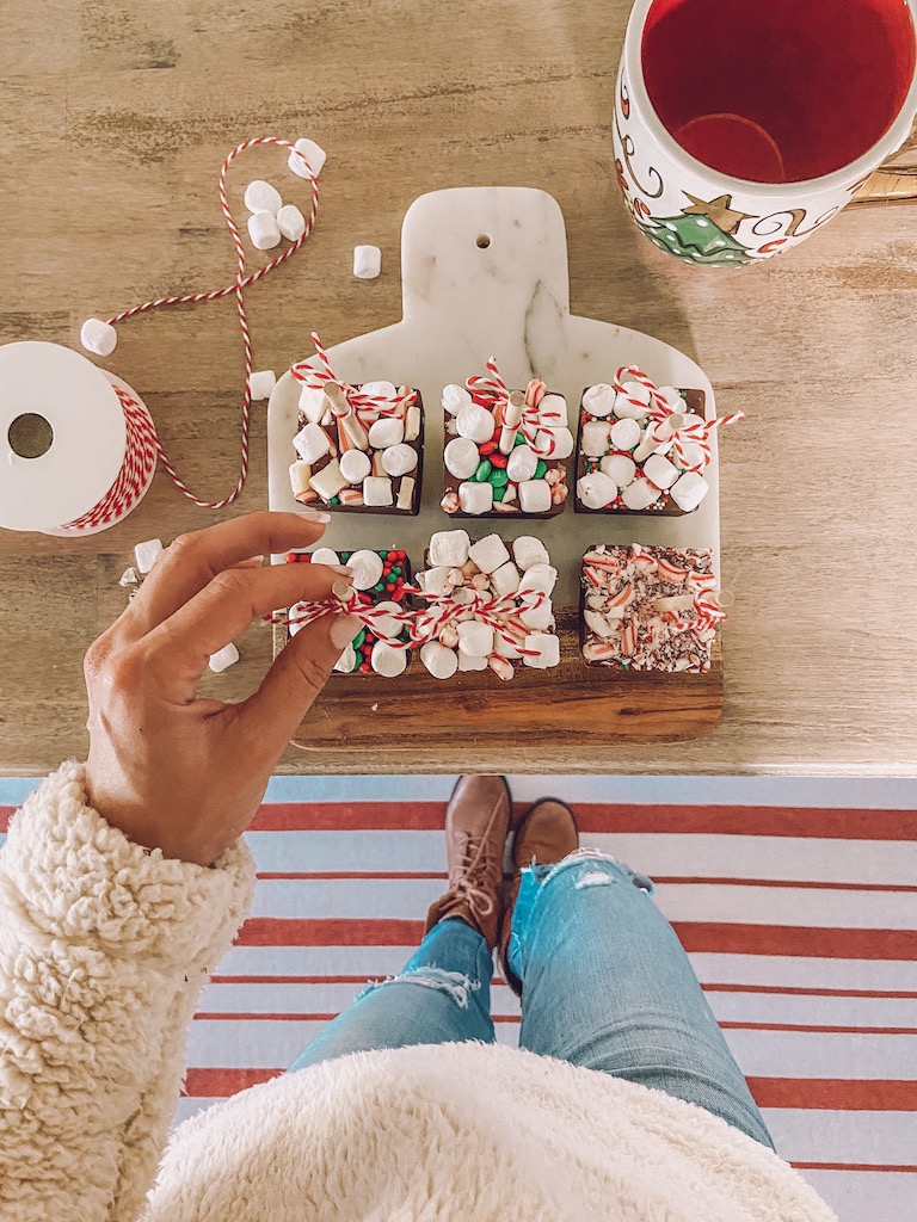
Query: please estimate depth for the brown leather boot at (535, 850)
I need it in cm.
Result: 130.9 centimeters
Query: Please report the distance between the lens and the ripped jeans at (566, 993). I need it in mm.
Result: 966 millimeters
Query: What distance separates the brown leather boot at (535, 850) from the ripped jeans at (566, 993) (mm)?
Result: 347 millimeters
